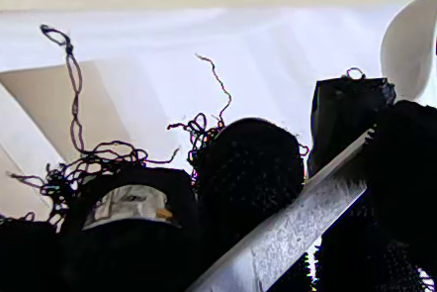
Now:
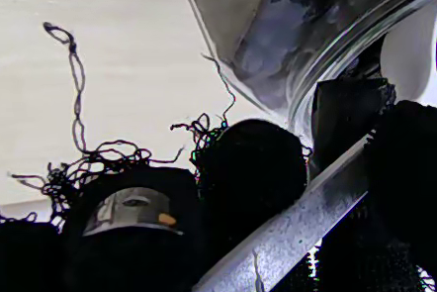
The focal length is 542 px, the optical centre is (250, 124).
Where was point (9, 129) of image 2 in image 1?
out of view
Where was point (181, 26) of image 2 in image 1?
out of view
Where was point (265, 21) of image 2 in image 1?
out of view
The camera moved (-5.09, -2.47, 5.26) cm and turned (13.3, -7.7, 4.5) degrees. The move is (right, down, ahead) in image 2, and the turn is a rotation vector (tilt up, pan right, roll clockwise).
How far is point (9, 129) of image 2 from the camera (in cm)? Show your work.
Same point in image 1: out of view, so can't triangulate
Depth ≈ 34.4 cm
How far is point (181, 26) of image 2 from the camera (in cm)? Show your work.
Same point in image 1: out of view, so can't triangulate
Depth ≈ 31.9 cm
